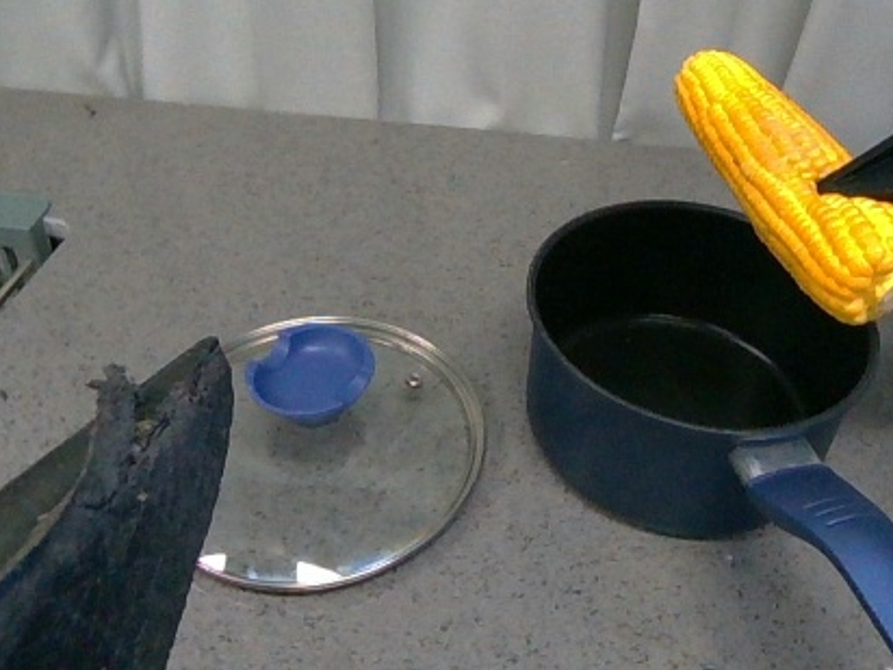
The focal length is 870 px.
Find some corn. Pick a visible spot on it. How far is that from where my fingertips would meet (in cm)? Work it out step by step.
Where the fingertips would meet: at (594, 370), depth ≈ 10.2 cm
Corn: at (857, 252), depth ≈ 31.1 cm
Ahead = object depth − fingertip depth = 31.1 − 10.2 = 20.9 cm
Right of the fingertips ≈ 11.6 cm
Down from the fingertips ≈ -0.4 cm
Straight-line distance = √(ahead² + right² + down²) = √(20.9² + 11.6² + (-0.4)²) = 23.9 cm
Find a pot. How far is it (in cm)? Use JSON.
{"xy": [692, 384], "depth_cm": 48.6}
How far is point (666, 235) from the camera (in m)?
0.495
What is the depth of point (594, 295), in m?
0.507
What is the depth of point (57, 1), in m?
0.691
